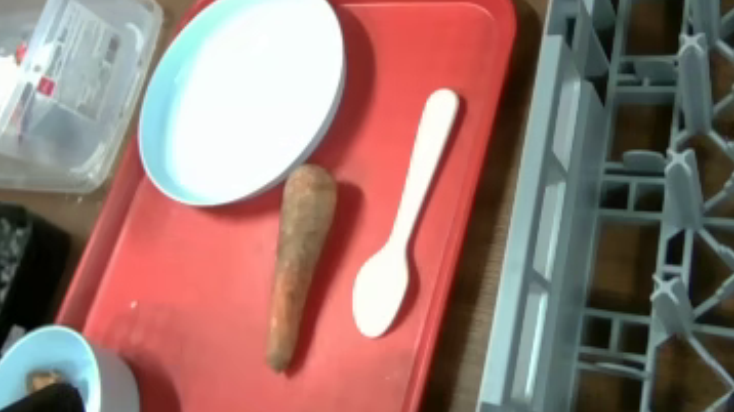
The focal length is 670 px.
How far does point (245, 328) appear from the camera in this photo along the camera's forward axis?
1.442 feet

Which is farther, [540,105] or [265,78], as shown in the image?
[265,78]

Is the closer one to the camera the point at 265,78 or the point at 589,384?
the point at 589,384

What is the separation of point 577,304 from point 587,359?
0.091 feet

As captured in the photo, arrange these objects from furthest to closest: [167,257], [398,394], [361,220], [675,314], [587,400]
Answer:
[167,257] > [361,220] > [398,394] > [587,400] > [675,314]

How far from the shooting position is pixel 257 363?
0.43 meters

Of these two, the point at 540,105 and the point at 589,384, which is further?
the point at 589,384

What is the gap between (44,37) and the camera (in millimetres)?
493

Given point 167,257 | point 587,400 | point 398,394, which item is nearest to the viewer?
point 587,400

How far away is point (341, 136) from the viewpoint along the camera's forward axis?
1.488 ft

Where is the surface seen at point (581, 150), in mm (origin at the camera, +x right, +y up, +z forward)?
(103, 27, 314)

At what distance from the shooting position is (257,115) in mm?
495

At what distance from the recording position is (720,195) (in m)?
0.31

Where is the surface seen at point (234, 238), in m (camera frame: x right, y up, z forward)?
(-0.091, -0.022, 0.469)

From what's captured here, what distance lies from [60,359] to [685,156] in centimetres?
41.1

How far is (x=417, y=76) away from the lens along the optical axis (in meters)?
0.44

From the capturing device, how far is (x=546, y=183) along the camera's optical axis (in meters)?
0.28

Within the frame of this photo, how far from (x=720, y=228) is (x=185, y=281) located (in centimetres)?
34.3

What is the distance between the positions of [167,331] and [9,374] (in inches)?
4.27

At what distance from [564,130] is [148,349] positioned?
323mm

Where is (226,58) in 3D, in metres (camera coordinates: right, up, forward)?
(-0.111, 0.118, 0.531)

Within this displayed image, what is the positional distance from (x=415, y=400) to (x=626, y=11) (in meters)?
0.25

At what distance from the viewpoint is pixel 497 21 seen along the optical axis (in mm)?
420
